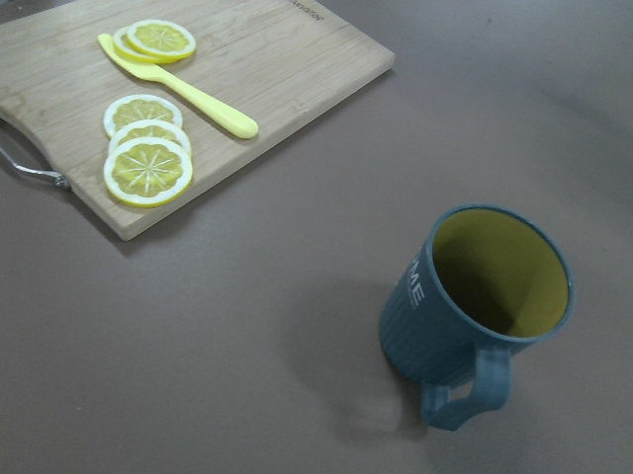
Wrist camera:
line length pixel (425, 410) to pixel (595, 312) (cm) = 18.1
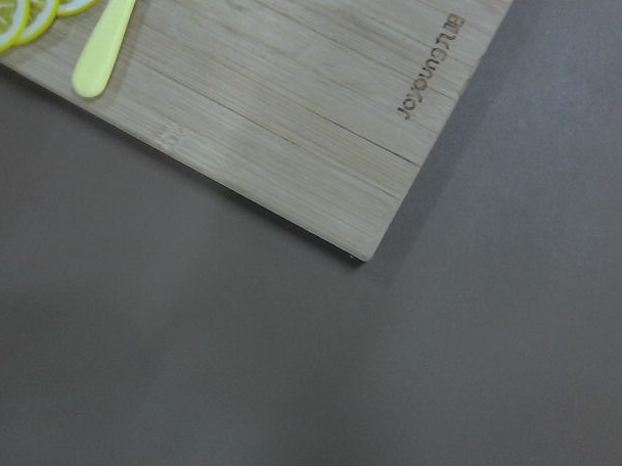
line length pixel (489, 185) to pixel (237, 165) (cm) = 15.5
